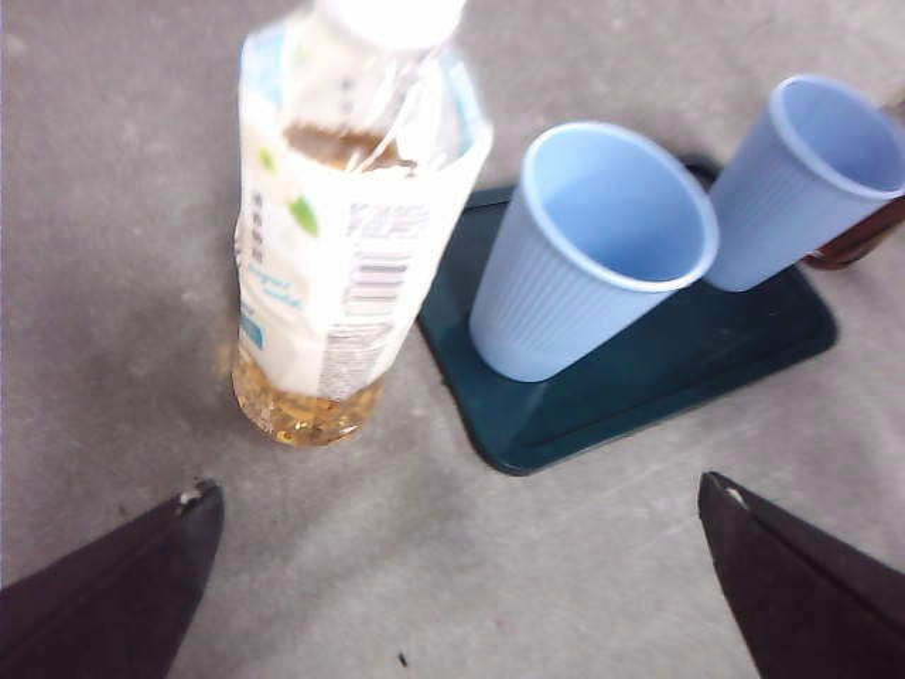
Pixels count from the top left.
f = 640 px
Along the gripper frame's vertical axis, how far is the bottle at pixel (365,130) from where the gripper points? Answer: up: 2.5 inches
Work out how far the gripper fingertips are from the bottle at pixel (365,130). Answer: 3.3 inches
